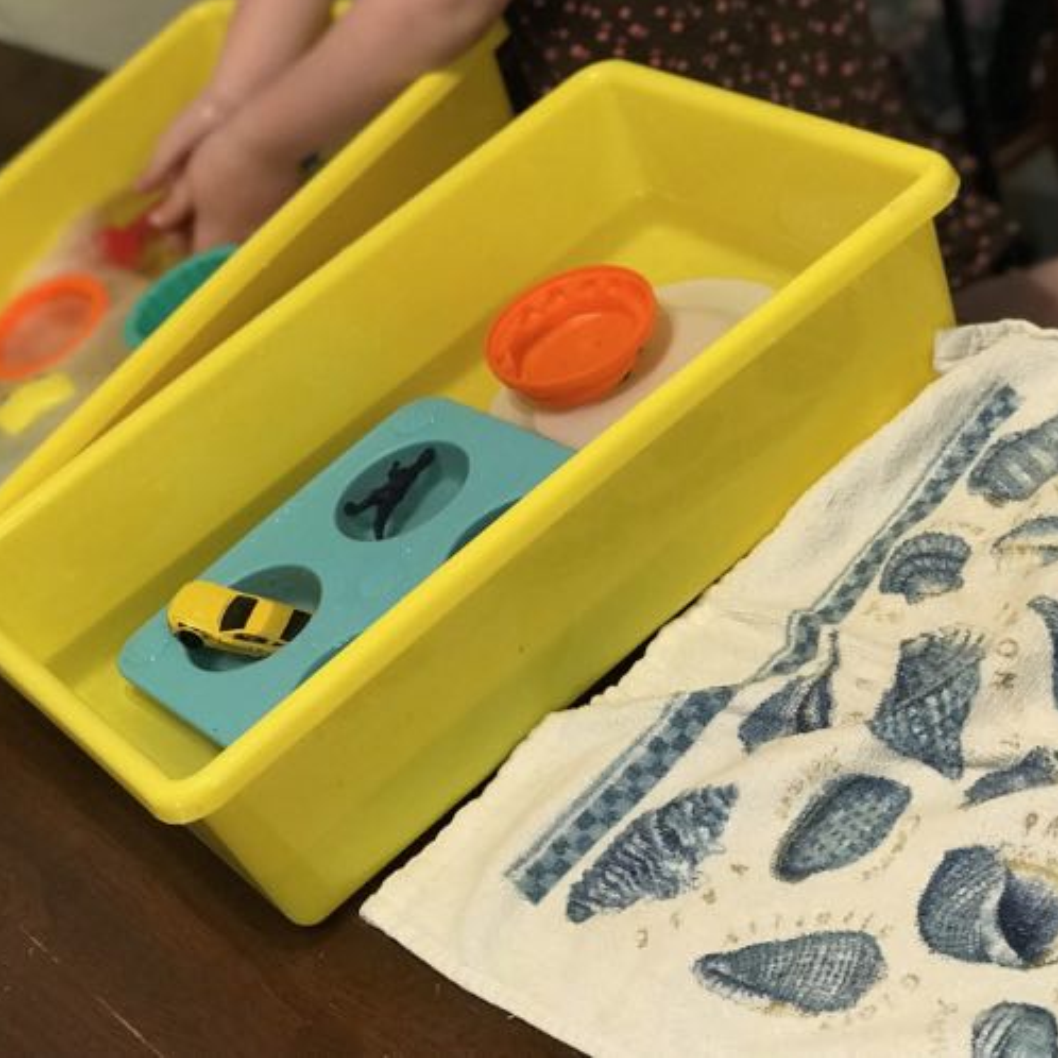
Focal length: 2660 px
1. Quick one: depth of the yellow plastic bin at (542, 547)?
40.4 inches
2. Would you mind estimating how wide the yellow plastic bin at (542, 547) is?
8.0 inches
